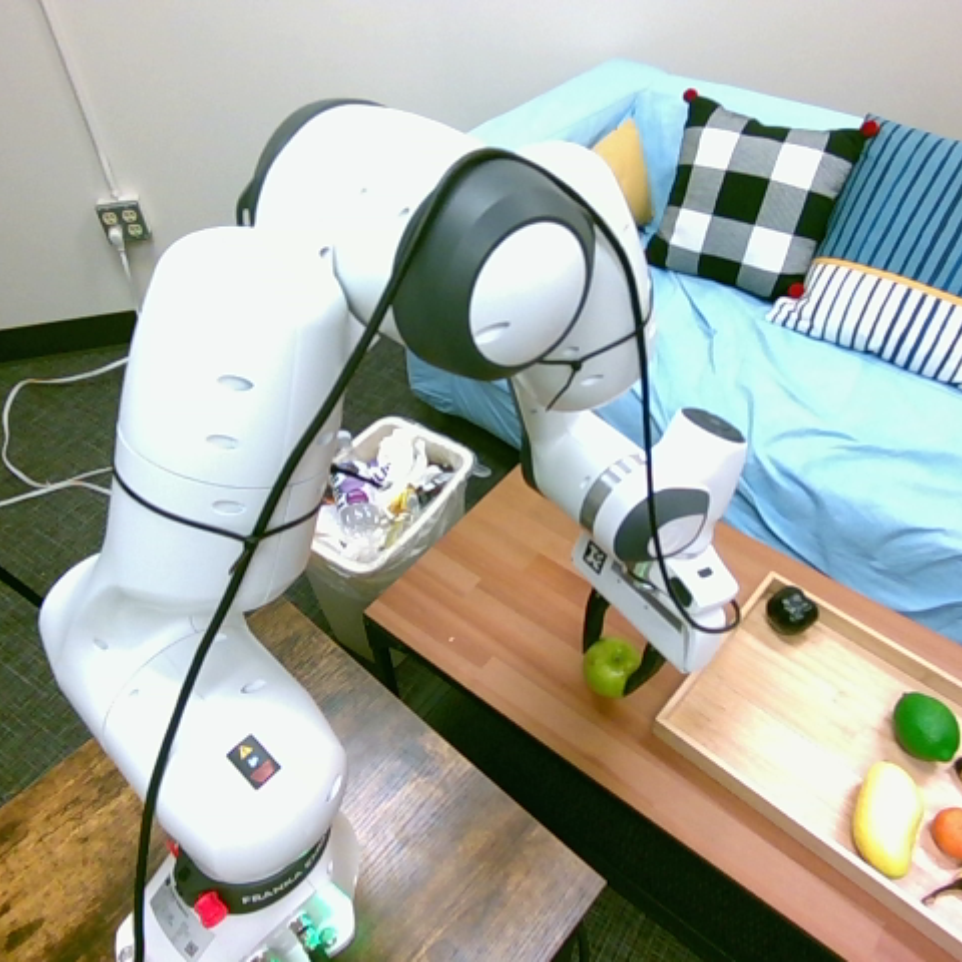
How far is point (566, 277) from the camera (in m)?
0.38
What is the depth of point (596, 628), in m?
0.95
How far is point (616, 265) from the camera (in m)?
0.48
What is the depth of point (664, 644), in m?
0.85
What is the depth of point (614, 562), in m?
0.90
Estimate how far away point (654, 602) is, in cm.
85.6
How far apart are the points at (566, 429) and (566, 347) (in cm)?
25.0
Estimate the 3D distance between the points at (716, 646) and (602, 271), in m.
0.49
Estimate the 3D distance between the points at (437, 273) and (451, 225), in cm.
2.2
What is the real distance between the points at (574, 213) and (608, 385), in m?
0.18
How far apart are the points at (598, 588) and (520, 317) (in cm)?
61.1
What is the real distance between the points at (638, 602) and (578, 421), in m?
0.23
